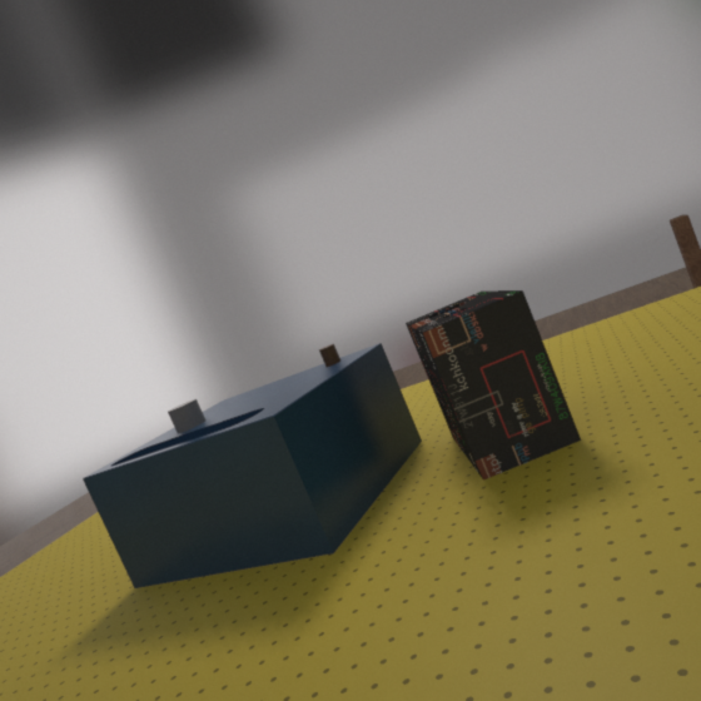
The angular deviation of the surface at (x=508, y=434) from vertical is 0 degrees.
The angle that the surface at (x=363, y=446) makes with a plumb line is 0 degrees.
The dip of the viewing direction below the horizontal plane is 5 degrees.
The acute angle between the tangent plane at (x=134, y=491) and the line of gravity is 0 degrees.
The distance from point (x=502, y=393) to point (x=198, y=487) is 0.147m.
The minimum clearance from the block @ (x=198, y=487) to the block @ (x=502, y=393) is 0.023m.
